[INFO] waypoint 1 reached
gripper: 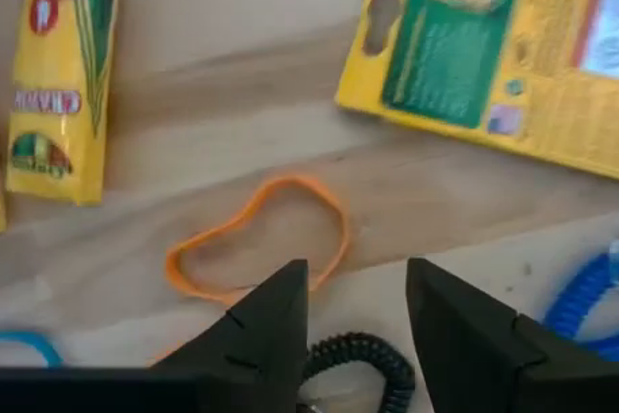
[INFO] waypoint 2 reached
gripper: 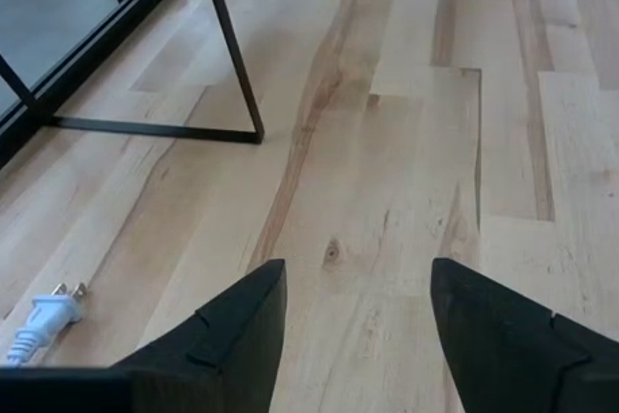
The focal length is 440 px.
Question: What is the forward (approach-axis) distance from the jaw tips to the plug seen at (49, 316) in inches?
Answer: 3.9

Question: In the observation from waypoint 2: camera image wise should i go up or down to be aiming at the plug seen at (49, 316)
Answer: down

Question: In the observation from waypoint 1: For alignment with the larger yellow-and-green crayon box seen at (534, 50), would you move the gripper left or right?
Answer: right

